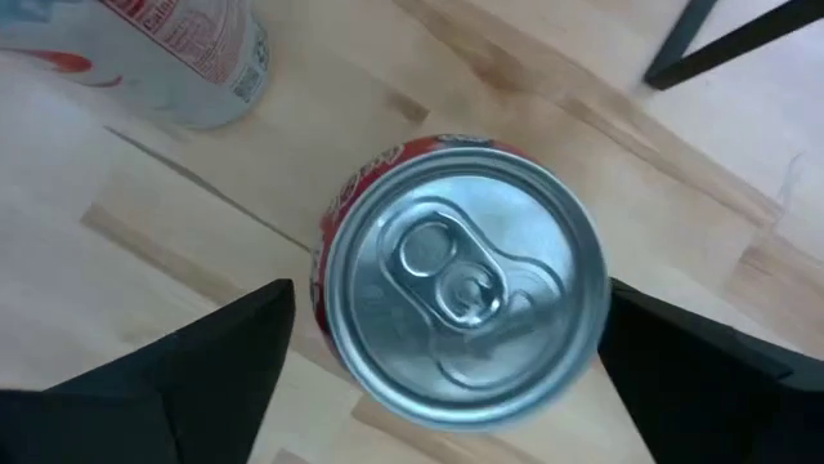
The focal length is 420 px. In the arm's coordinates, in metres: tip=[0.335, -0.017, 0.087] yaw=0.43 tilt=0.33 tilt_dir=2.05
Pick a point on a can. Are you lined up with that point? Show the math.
Can: at (461, 279)
Spot straight below the gripper: (449, 302)
Offset right in the picture ≈ 0.002 m
Offset up in the picture ≈ 0.008 m
Picture right, in the arm's axes = (cos(yaw), sin(yaw)) = (cos(0.43), sin(0.43)) = (0.909, 0.417)
Picture up, in the arm's axes = (-sin(yaw), cos(yaw)) = (-0.417, 0.909)
Move = offset right * picture right + offset up * picture up = 0.002 * (0.909, 0.417) + 0.008 * (-0.417, 0.909) = (-0.002, 0.008) m
Goal = tip + move = (0.335, -0.017) + (-0.002, 0.008) = (0.333, -0.009) m
Length of the move = sqrt((-0.002)^2 + 0.008^2) = 0.008 m
Lined up (within 0.02 m)? 0.008 < 0.02, so yes
